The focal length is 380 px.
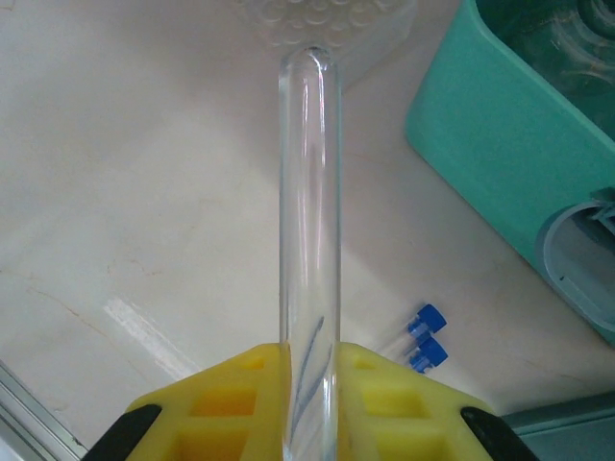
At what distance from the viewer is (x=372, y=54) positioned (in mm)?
252

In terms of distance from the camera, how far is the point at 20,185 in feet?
0.830

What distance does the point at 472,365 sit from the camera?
0.229m

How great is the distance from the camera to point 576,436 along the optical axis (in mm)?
200

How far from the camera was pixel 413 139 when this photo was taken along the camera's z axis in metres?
0.231

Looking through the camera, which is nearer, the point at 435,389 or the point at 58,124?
the point at 435,389

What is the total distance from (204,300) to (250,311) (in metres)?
0.031

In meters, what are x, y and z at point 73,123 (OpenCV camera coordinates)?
(-0.159, -0.073, 0.256)

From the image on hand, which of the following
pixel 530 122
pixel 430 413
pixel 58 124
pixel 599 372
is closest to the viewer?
pixel 430 413

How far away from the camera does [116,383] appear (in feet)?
0.778

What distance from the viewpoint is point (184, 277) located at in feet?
0.794

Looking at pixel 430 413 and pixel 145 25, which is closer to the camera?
pixel 430 413

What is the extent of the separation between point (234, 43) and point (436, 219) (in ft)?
0.588

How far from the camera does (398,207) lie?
9.47 inches

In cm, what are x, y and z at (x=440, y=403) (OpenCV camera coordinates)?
(2.3, 3.0, 6.4)

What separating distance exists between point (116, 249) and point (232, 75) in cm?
13.9

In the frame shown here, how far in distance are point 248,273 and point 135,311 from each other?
0.077 meters

